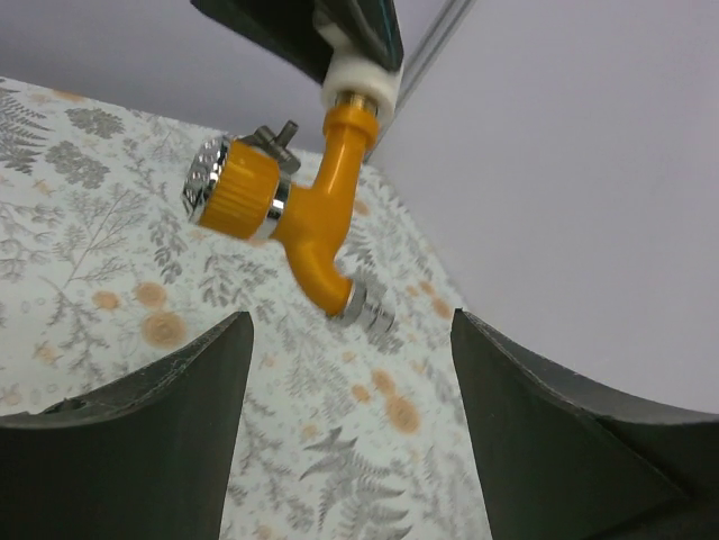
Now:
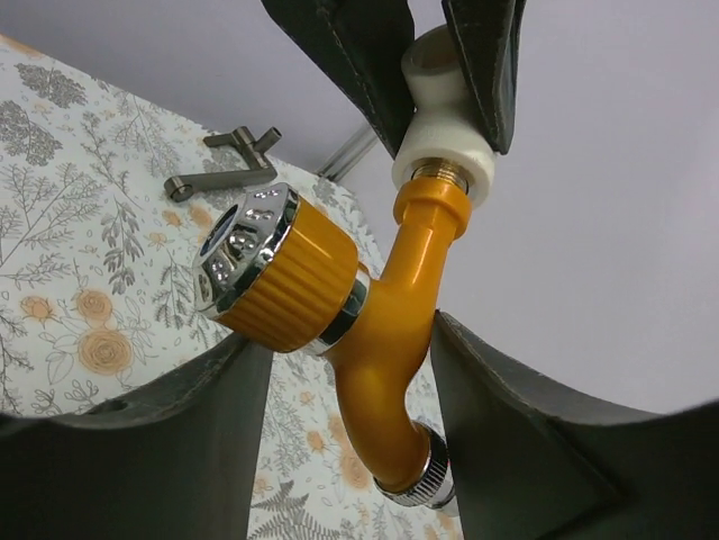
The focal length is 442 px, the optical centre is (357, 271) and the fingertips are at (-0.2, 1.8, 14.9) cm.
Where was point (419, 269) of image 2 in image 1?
[334, 177]
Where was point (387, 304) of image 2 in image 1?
[309, 203]
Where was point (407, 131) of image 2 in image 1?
[326, 72]
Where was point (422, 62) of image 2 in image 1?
[321, 17]
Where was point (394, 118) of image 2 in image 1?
[312, 64]
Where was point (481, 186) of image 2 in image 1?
[384, 105]
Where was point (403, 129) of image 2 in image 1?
[324, 72]
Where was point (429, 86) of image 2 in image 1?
[330, 33]
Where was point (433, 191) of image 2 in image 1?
[342, 116]
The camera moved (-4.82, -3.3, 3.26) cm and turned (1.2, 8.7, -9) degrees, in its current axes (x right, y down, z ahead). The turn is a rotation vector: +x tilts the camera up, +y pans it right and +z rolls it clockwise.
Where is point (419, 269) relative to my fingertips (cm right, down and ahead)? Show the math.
Match in image 1: (334, 177)
Lens distortion: small
Corrected for the turn = (334, 177) rotated by (-1.2, -8.7, 9) degrees = (281, 177)
Shift in x = 281 − 419 = -138 px
Pixels from centre = 281 − 357 = -76 px
Depth = (focal length × move right − pixels from centre × move ahead) / shift = (442 × (-4.82) − (-76) × 3.26) / (-138) = (-2130.44 − (-247.76)) / (-138) = -1882.68 / (-138) = 13.6 cm
Right of the camera = (x − centre x) × depth / focal length = (419 − 357) × 13.6 / 442 = 1.9 cm
Down from the camera = (y − centre y) × depth / focal length = (269 − 271) × 13.6 / 442 = -0.1 cm
From the fingertips = (right, down, depth) − fingertips = (1.9, -0.1, 13.6) − (-0.2, 1.8, 14.9) = (2.1, -1.9, -1.3) cm
Is that point where the fingertips would close? no
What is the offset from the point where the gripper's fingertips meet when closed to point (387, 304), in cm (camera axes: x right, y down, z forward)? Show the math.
Match in image 1: (309, 203)
Lens distortion: small
Corrected for the turn = (309, 203) rotated by (-1.2, -8.7, 9) degrees = (251, 199)
Shift in x = 251 − 387 = -136 px
Pixels from centre = 251 − 357 = -106 px
Depth = (focal length × move right − pixels from centre × move ahead) / shift = (442 × (-4.82) − (-106) × 3.26) / (-136) = (-2130.44 − (-345.56)) / (-136) = -1784.88 / (-136) = 13.1 cm
Right of the camera = (x − centre x) × depth / focal length = (387 − 357) × 13.1 / 442 = 0.9 cm
Down from the camera = (y − centre y) × depth / focal length = (304 − 271) × 13.1 / 442 = 1.0 cm
From the fingertips = (right, down, depth) − fingertips = (0.9, 1.0, 13.1) − (-0.2, 1.8, 14.9) = (1.1, -0.8, -1.8) cm
Is that point where the fingertips would close? no
